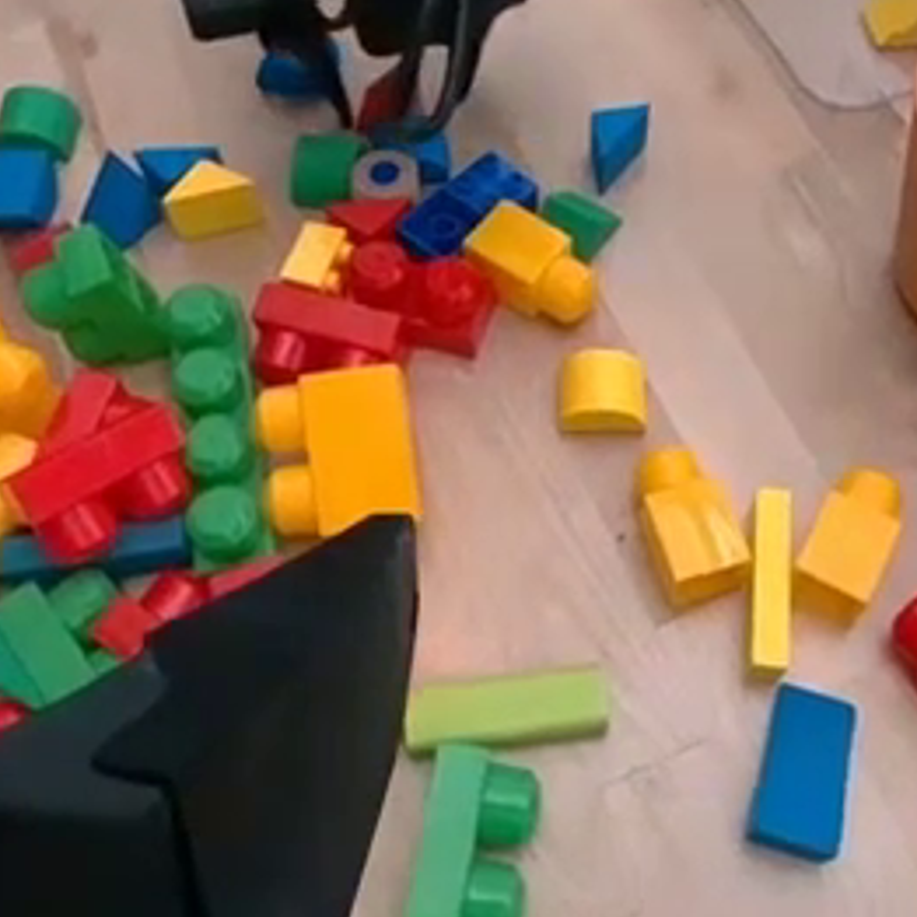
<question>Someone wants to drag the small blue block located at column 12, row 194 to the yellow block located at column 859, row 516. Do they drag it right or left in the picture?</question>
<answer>Right</answer>
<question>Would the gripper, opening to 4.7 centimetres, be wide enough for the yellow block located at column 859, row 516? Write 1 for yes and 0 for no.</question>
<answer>1</answer>
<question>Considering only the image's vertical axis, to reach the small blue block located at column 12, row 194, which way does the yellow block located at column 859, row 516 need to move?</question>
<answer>Up</answer>
